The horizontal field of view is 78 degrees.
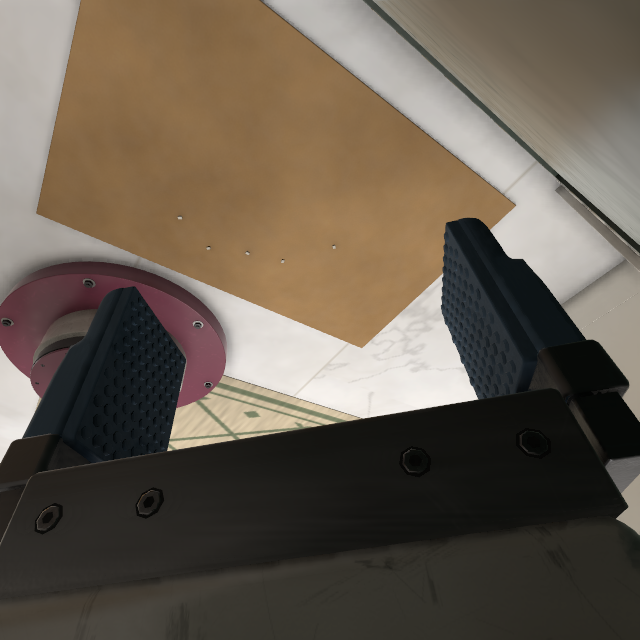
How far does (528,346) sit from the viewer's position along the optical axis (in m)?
0.079

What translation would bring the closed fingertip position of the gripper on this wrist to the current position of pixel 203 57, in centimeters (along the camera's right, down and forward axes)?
(-18.0, -41.4, 49.9)

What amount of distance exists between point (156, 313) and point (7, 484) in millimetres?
942

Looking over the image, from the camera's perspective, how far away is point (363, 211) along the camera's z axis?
848 mm

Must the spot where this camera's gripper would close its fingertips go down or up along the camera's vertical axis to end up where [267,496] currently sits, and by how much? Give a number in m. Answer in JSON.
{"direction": "down", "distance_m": 0.034}

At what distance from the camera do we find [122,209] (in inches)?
31.60

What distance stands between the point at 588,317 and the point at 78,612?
1228mm

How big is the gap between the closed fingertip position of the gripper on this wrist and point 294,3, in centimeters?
66.4

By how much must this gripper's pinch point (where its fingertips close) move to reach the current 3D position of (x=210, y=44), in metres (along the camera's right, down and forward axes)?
(-0.165, -0.427, 0.488)

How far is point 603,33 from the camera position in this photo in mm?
32

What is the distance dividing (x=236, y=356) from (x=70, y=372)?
42.68 inches

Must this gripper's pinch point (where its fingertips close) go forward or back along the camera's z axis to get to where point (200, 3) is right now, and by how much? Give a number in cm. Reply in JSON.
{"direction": "forward", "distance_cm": 45.2}

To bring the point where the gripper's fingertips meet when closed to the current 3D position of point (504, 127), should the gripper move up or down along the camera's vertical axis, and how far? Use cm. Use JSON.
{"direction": "up", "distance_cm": 29.0}

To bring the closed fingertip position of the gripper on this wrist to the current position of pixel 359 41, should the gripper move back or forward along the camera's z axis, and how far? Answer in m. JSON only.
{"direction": "forward", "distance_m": 0.505}

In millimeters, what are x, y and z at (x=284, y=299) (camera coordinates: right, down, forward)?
(-91, -53, 1009)

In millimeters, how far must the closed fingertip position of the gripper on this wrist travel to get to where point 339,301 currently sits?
901

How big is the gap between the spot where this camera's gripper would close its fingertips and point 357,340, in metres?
1.021

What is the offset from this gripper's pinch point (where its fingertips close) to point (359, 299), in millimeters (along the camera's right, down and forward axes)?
(110, -47, 898)

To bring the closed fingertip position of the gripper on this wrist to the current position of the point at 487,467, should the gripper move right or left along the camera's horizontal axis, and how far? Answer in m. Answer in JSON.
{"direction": "right", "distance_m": 0.032}

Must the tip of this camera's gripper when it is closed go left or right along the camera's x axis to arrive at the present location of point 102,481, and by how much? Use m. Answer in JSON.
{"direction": "left", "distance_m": 0.031}
